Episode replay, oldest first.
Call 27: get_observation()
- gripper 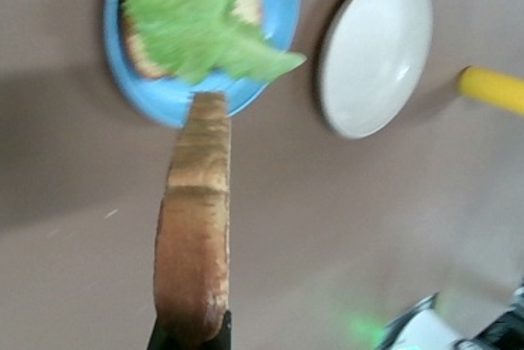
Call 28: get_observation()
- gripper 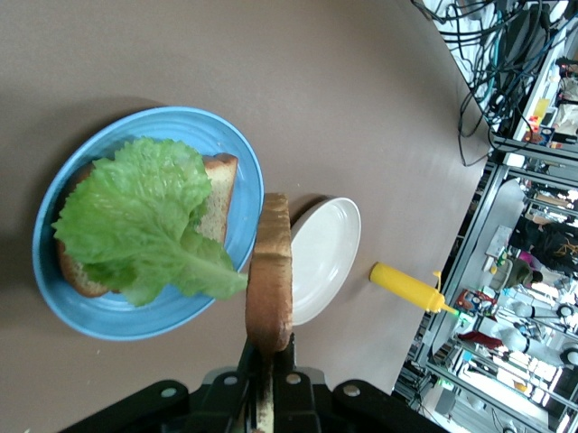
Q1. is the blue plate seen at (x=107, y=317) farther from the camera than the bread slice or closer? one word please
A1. Farther

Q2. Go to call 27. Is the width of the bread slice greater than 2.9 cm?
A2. No

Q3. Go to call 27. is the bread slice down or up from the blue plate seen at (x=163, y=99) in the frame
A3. Down

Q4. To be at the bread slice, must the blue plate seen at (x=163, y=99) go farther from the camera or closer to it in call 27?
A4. Closer

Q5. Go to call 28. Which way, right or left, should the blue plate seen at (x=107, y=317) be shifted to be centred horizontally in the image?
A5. Right

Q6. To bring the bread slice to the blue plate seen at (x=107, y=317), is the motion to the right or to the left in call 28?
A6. Left

